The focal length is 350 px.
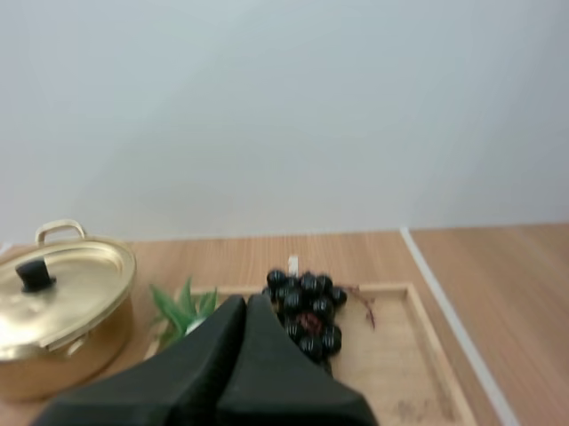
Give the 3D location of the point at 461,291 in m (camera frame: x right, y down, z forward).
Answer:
(0.199, 0.085, 0.389)

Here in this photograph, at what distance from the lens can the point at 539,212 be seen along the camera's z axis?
1.634ft

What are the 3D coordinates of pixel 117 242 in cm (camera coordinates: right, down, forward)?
(-18.8, 2.9, 38.2)

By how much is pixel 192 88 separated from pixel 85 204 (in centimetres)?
24.2

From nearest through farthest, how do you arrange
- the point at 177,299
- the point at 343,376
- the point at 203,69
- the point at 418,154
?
the point at 343,376
the point at 177,299
the point at 203,69
the point at 418,154

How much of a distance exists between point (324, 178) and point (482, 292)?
0.24 m

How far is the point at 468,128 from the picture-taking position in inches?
17.36

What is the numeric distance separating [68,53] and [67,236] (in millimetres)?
271

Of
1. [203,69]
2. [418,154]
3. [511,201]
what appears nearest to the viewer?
[203,69]

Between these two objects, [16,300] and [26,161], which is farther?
[26,161]

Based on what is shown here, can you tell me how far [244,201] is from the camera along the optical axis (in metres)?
0.50

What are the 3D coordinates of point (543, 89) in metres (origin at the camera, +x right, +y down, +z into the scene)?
(0.314, -0.156, 0.417)

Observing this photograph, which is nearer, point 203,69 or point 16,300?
point 16,300

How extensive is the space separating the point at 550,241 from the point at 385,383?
346 mm

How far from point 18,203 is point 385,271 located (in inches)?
20.97

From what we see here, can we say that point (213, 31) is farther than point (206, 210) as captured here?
No

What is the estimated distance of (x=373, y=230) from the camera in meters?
0.52

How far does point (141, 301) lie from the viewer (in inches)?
16.06

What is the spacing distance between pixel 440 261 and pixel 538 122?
8.55 inches

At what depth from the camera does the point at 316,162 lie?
467 mm

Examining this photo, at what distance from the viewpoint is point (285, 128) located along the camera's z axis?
44.5 centimetres

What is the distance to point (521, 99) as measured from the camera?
0.42 meters

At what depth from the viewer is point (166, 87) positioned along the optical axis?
1.386 feet
